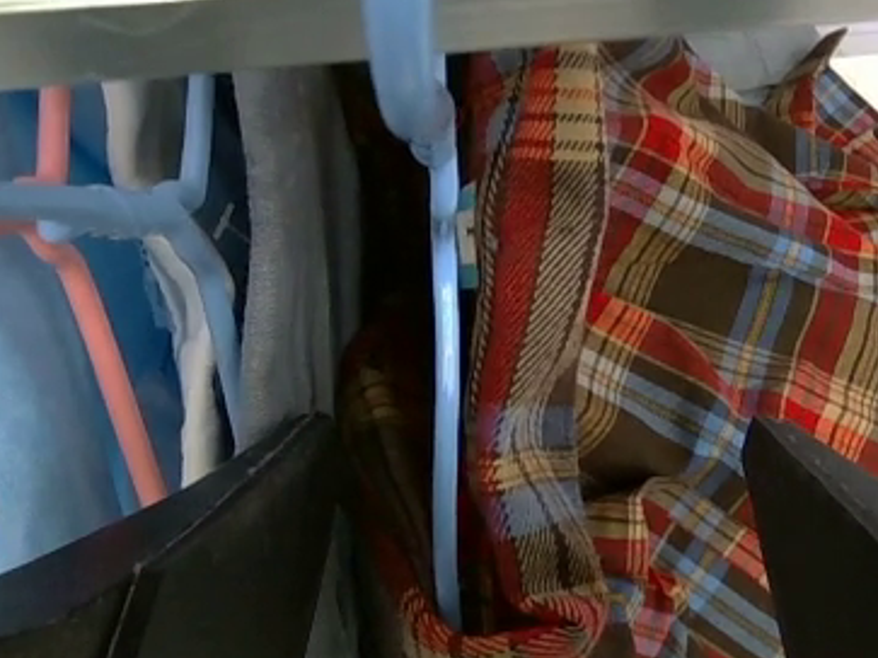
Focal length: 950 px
Q: Tell me the gap between the fingertips and the plaid shirt located at x=702, y=260.
A: That's about 31.4 centimetres.
